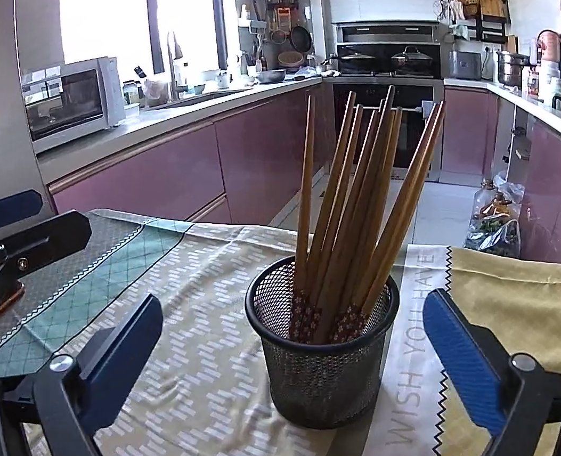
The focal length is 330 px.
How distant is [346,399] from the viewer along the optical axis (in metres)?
0.183

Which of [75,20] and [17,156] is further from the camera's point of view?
[75,20]

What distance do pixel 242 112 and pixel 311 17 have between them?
1.779 m

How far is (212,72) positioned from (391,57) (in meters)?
1.381

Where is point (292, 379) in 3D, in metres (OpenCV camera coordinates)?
(0.006, 0.090, 0.180)

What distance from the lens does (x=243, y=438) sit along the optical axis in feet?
0.642

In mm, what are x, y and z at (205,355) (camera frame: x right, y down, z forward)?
(-66, 113, 269)

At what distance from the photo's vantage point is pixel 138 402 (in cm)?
22.2

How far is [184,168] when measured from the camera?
111.0 cm

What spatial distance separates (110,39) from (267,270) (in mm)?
1736

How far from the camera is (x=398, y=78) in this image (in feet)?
6.626

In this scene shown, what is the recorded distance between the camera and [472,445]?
6.23 inches

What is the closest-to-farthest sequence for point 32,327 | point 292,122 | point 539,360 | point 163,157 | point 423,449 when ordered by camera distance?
1. point 423,449
2. point 539,360
3. point 32,327
4. point 163,157
5. point 292,122

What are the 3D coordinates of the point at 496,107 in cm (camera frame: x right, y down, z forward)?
(140.2, -76.3, 168.2)

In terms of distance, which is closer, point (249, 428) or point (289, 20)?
point (249, 428)

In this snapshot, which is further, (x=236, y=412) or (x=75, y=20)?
(x=75, y=20)

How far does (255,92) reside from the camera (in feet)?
4.880

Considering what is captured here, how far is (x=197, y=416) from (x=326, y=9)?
304.7 cm

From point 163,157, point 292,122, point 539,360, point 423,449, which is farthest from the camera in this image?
point 292,122

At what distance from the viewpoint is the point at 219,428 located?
0.670 feet

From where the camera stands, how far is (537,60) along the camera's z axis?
120.7 cm

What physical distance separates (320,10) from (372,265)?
9.601 feet

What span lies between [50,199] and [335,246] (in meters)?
0.751
